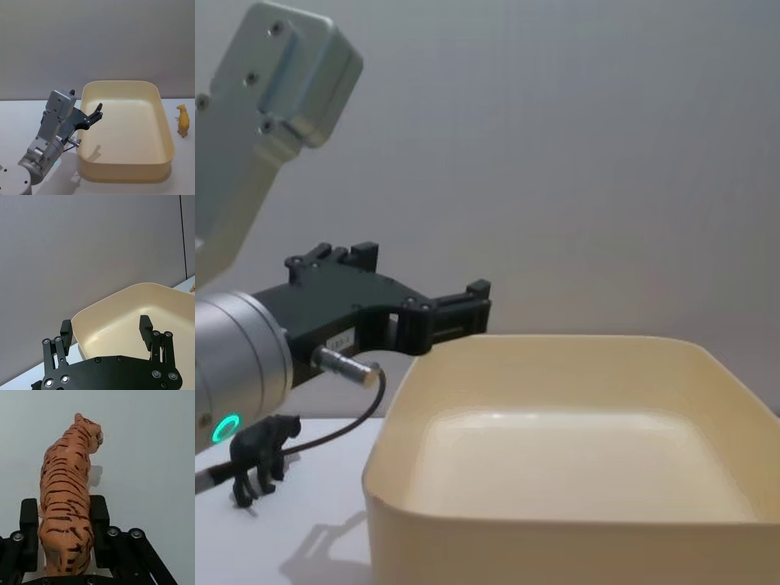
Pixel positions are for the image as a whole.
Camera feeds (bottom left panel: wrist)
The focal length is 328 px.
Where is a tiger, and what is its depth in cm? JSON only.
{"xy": [69, 480], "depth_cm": 16.0}
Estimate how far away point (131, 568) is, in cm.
13.0
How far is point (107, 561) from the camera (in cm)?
14.7
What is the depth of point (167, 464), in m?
0.239
